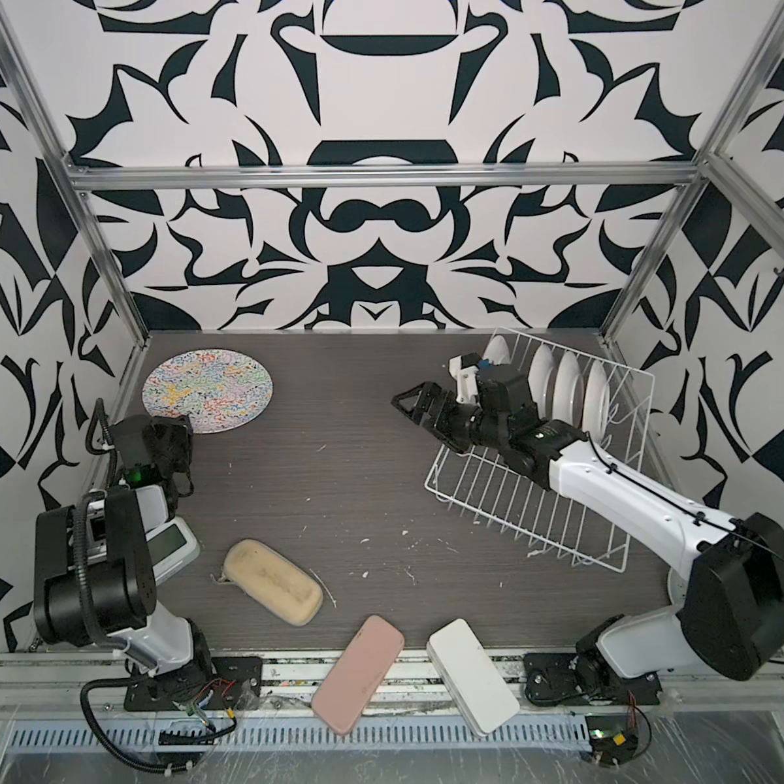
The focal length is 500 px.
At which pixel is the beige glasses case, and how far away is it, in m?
(274, 581), 0.817 m
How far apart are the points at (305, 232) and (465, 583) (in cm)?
77.6
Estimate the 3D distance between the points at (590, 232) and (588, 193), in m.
0.10
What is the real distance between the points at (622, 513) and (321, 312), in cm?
87.3
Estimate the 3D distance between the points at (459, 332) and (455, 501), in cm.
56.3
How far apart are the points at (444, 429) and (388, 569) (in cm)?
29.9
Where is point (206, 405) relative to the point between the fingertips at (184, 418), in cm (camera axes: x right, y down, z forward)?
3.1, -2.4, 3.6
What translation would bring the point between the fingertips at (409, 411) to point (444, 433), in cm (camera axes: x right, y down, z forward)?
4.3, 2.7, -9.2
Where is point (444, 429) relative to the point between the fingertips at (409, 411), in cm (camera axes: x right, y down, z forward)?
4.2, 2.1, -9.5
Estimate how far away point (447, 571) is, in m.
0.87
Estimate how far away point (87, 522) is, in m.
0.52
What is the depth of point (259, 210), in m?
1.04
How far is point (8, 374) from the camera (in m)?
0.82
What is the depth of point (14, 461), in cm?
83.4
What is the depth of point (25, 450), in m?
0.86
